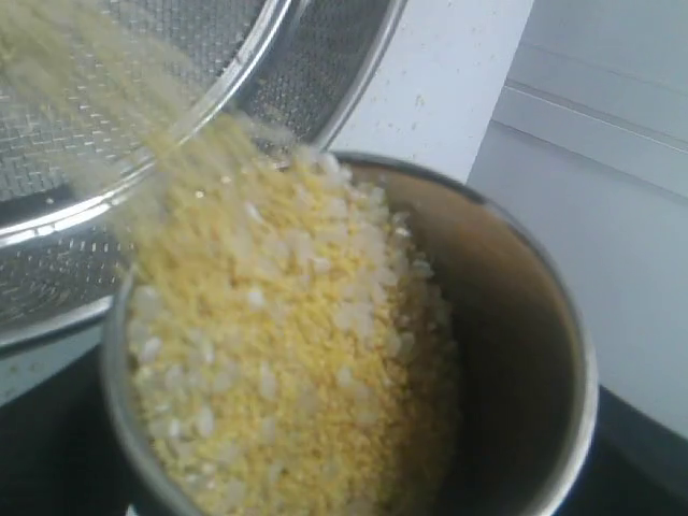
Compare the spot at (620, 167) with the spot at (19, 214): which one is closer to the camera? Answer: the spot at (19, 214)
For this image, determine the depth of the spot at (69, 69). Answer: around 5.5 inches
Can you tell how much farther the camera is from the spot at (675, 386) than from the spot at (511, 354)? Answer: around 26.6 inches
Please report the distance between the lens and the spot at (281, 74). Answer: around 6.5 inches
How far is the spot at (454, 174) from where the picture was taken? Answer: around 16.6 inches
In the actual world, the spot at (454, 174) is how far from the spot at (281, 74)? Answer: around 10.9 inches
